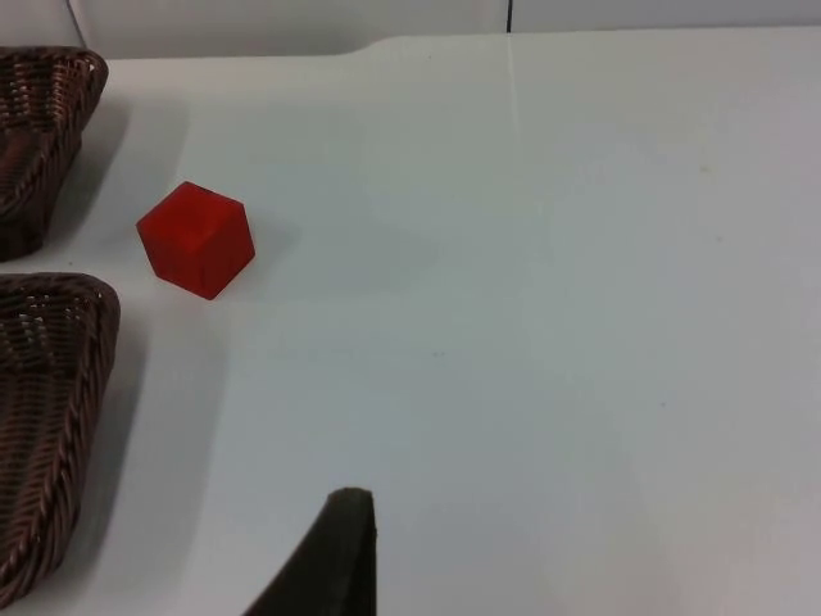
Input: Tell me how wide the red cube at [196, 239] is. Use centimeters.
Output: Approximately 7.7 cm.
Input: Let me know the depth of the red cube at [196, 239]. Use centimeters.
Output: 49.5 cm or so.
